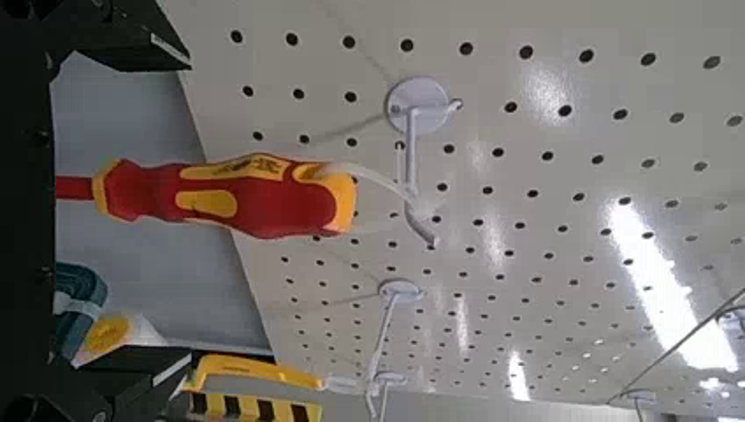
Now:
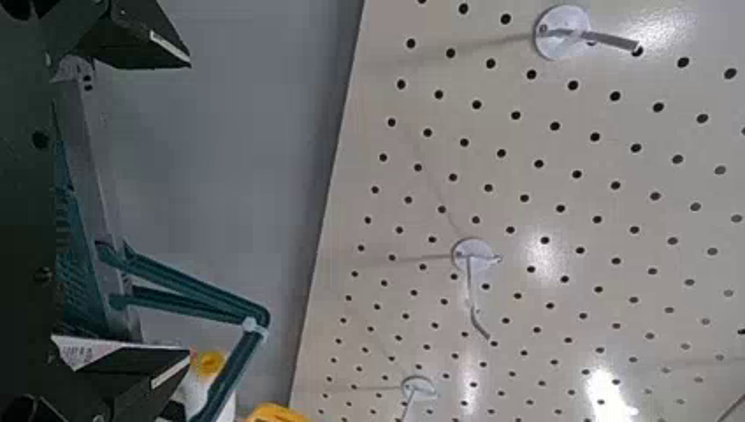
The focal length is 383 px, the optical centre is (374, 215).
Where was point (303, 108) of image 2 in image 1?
out of view
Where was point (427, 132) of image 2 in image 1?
out of view
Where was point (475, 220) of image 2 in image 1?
[406, 47]
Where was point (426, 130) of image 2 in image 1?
out of view
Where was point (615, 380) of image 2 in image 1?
[645, 234]
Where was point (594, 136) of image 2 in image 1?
out of view
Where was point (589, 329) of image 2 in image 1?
[604, 176]
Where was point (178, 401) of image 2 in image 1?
hidden
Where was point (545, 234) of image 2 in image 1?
[525, 43]
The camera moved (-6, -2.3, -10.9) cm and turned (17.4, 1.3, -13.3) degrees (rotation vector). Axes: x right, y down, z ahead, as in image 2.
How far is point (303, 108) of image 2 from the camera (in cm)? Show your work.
Match in image 1: out of view, so can't triangulate
Estimated depth ≈ 33.5 cm
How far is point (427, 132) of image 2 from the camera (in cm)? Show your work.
Match in image 1: out of view, so can't triangulate
Estimated depth ≈ 29.4 cm
